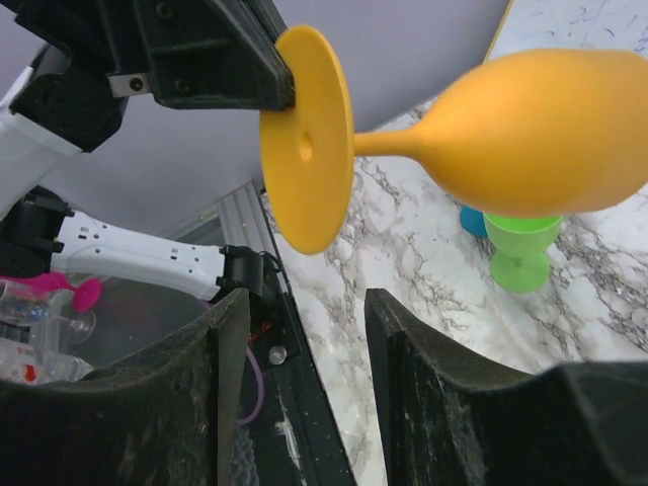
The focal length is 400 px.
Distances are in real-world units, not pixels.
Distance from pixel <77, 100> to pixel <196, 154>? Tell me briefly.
Around 47.8 cm, point to point.
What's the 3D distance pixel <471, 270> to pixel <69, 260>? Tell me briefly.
Just about 51.0 cm.
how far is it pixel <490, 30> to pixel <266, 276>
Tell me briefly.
About 61.2 cm.
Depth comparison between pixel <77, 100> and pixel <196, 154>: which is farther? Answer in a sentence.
Pixel <196, 154> is more distant.
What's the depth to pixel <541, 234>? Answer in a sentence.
It's 39.7 cm away.
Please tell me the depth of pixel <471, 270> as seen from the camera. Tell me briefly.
About 56.9 cm from the camera.
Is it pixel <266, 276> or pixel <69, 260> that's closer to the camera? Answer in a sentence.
Pixel <69, 260> sits closer.
